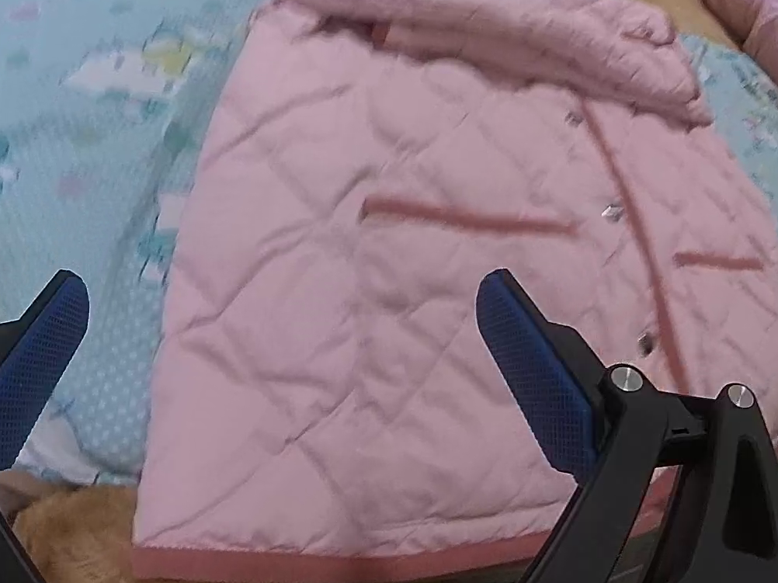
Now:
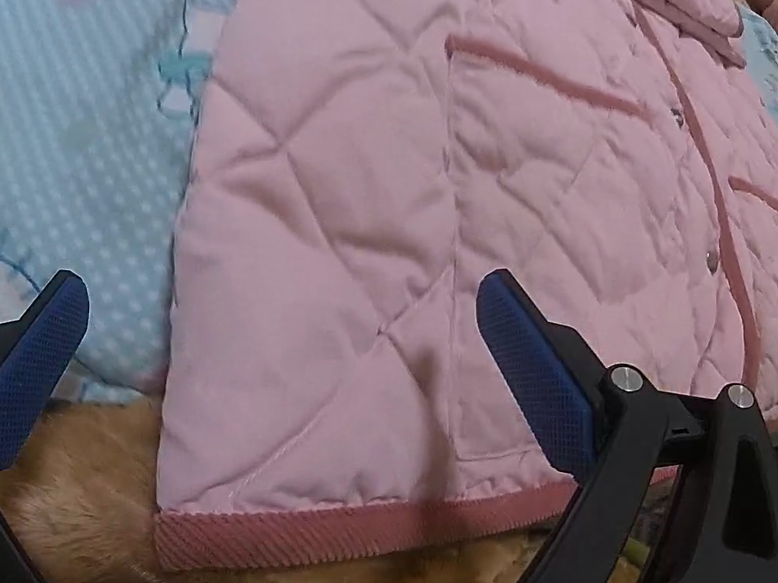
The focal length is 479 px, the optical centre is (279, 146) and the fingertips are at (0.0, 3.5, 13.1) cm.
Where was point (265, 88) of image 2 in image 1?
[209, 268]
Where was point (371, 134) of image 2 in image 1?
[287, 299]
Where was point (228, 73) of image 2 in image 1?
[184, 255]
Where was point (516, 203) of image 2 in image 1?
[413, 336]
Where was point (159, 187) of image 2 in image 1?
[142, 339]
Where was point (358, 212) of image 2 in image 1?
[276, 358]
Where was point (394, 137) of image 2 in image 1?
[305, 299]
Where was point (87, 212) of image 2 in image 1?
[93, 358]
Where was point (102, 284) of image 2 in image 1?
[106, 408]
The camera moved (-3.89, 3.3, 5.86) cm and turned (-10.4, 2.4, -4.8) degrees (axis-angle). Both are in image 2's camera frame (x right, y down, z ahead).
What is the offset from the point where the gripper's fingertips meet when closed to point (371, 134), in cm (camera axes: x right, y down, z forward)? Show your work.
Same point in image 1: (287, 299)
Lens distortion: small
Without the rotation = (287, 299) rotated by (10.4, -2.4, 4.8) degrees = (258, 207)
Parallax in x = 258 − 371 = -113 px
Pixels from centre = 258 − 279 = -21 px
Depth = (focal length × move right − pixels from centre × move ahead) ÷ parallax = (479 × (-3.89) − (-21) × 5.86) ÷ (-113) = (-1863.31 − (-123.06)) ÷ (-113) = -1740.25 ÷ (-113) = 15.4 cm
Right of the camera = (x − centre x) × depth ÷ focal length = (371 − 279) × 15.4 ÷ 479 = 3.0 cm
Down from the camera = (y − centre y) × depth ÷ focal length = (134 − 146) × 15.4 ÷ 479 = -0.4 cm
From the fingertips = (right, down, depth) − fingertips = (3.0, -0.4, 15.4) − (0.0, 3.5, 13.1) = (3.0, -3.9, 2.3) cm
Between the fingers? no
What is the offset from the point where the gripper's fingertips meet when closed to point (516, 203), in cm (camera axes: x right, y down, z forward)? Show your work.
Same point in image 1: (413, 336)
Lens distortion: too large to triangulate
Depth by eye ≈ 15.9 cm
Right of the camera ≈ 8.7 cm
Down from the camera ≈ 2.1 cm
From the fingertips = (right, down, depth) − fingertips = (8.7, 2.1, 15.9) − (0.0, 3.5, 13.1) = (8.7, -1.4, 2.8) cm
Between the fingers? no
